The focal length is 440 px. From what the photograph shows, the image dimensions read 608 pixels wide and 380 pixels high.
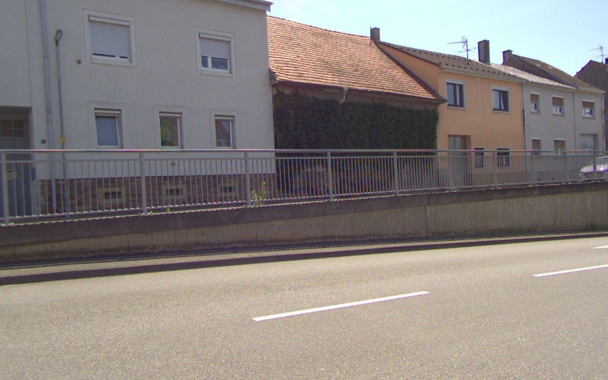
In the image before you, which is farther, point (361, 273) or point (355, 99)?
point (355, 99)

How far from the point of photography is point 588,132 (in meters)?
37.8

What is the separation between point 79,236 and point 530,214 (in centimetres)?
1593

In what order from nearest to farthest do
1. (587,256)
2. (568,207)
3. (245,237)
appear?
(245,237)
(587,256)
(568,207)

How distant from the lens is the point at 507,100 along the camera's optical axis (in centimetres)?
2978

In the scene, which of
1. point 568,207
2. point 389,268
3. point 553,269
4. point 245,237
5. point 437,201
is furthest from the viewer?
point 568,207

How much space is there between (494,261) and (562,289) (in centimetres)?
278

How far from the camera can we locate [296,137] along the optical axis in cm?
1859

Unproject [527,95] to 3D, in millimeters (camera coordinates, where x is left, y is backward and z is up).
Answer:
(-15254, -31807, 6282)

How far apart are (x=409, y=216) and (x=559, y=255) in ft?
12.9

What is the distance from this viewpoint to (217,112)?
16714mm

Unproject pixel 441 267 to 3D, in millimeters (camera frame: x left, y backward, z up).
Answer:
(-2688, -8949, -1468)

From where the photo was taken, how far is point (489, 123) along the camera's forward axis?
28.5 meters

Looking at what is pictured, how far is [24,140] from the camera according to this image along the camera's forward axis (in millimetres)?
13975

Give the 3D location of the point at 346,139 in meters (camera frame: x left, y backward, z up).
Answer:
(-1.87, -20.42, 2.24)

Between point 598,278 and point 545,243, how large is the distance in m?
6.07

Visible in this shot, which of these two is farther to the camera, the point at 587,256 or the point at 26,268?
the point at 587,256

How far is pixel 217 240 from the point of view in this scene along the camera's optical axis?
986 centimetres

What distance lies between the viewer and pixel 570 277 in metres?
8.26

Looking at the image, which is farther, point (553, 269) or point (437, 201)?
point (437, 201)

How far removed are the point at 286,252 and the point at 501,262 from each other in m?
4.46

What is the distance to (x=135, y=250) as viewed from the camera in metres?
8.77

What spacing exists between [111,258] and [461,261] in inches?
285
